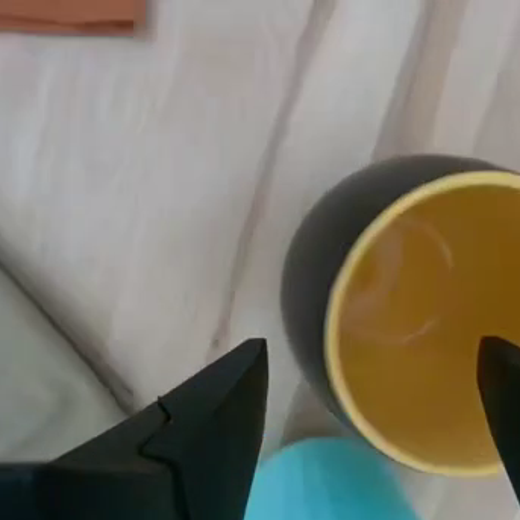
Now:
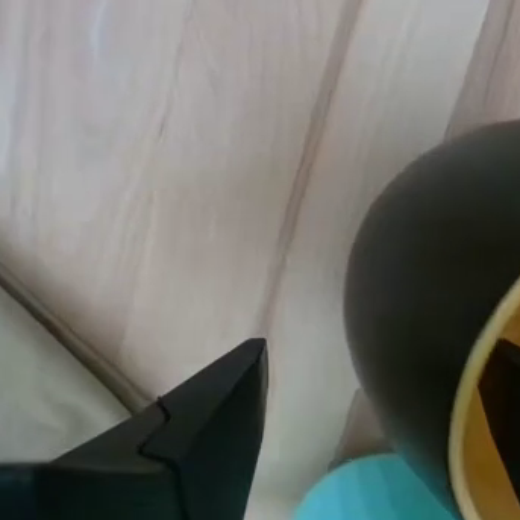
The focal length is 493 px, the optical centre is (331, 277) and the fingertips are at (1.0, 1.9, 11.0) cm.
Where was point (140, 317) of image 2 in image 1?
[123, 316]
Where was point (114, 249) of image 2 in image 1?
[106, 261]
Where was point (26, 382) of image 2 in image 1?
[27, 363]
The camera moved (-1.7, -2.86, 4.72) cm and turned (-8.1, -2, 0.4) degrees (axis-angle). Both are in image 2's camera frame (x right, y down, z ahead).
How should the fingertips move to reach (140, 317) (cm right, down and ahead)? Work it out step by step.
Same point in image 1: (123, 316)
Lens distortion: small
Without the rotation = (123, 316) rotated by (8.1, 2, -0.4) degrees = (143, 247)
Disparity in y = 247 − 317 = -70 px
Pixels from centre = 247 − 277 = -30 px
Depth = (focal length × move down − pixels from centre × move ahead) ÷ disparity = (493 × (-2.86) − (-30) × 4.72) ÷ (-70) = (-1409.98 − (-141.6)) ÷ (-70) = -1268.38 ÷ (-70) = 18.1 cm
Right of the camera = (x − centre x) × depth ÷ focal length = (140 − 331) × 18.1 ÷ 493 = -7.0 cm
Down from the camera = (y − centre y) × depth ÷ focal length = (317 − 277) × 18.1 ÷ 493 = 1.5 cm
Offset = (right, down, depth) − fingertips = (-7.0, 1.5, 18.1) − (1.0, 1.9, 11.0) = (-8.0, -0.4, 7.1) cm
If I closed now, would that point be between the fingertips? no
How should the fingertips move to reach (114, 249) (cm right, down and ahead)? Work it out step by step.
Same point in image 1: (106, 261)
Lens distortion: small
Without the rotation = (106, 261) rotated by (8.1, 2, -0.4) degrees = (123, 193)
Disparity in y = 193 − 249 = -56 px
Pixels from centre = 193 − 277 = -84 px
Depth = (focal length × move down − pixels from centre × move ahead) ÷ disparity = (493 × (-2.86) − (-84) × 4.72) ÷ (-56) = (-1409.98 − (-396.48)) ÷ (-56) = -1013.5 ÷ (-56) = 18.1 cm
Right of the camera = (x − centre x) × depth ÷ focal length = (114 − 331) × 18.1 ÷ 493 = -8.0 cm
Down from the camera = (y − centre y) × depth ÷ focal length = (249 − 277) × 18.1 ÷ 493 = -1.0 cm
Offset = (right, down, depth) − fingertips = (-8.0, -1.0, 18.1) − (1.0, 1.9, 11.0) = (-9.0, -2.9, 7.1) cm
If I closed now, would that point be between the fingertips? no
